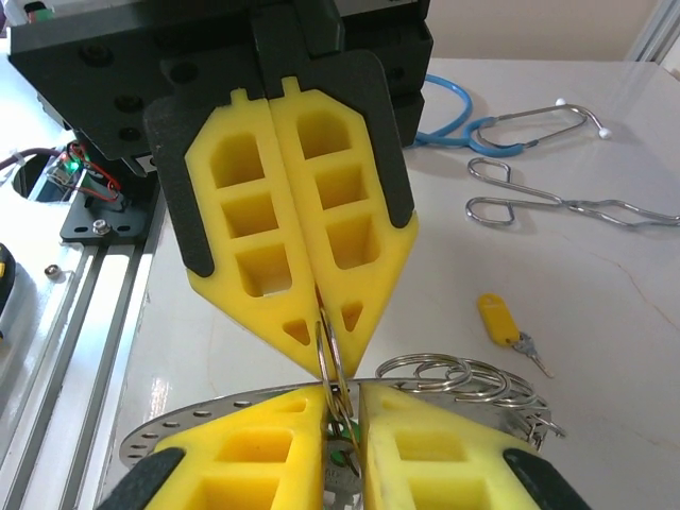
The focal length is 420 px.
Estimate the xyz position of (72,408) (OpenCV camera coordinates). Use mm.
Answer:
(-170, 99, 266)

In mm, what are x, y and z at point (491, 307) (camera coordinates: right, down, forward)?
(121, 42, 329)

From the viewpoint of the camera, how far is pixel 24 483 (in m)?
0.237

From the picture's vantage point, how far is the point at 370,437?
0.222ft

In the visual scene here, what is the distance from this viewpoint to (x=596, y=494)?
250 millimetres

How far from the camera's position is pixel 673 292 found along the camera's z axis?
35.6 centimetres

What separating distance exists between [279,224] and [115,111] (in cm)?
5.7

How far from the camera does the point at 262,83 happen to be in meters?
0.092

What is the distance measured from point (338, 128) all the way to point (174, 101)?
0.121 feet

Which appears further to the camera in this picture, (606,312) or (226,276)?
(606,312)

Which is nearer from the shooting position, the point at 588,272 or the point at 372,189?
the point at 372,189

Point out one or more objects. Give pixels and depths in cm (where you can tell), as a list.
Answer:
- green-headed key (345,434)
- yellow-headed key (497,318): 32.2 cm

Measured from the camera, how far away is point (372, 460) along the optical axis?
0.063 meters

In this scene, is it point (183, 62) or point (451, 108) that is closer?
point (183, 62)

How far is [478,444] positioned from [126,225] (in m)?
0.363

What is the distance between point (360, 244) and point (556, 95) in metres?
0.593

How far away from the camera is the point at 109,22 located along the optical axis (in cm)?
9.0

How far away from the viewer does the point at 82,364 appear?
28.4cm
